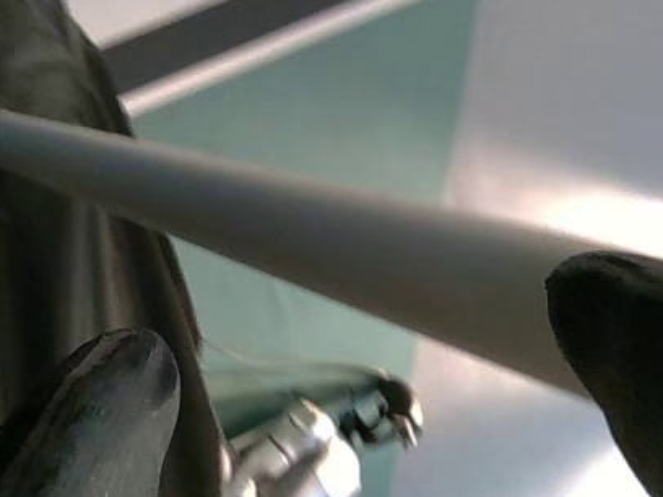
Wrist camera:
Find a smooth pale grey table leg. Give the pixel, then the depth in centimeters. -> (317, 234), 14.2 cm
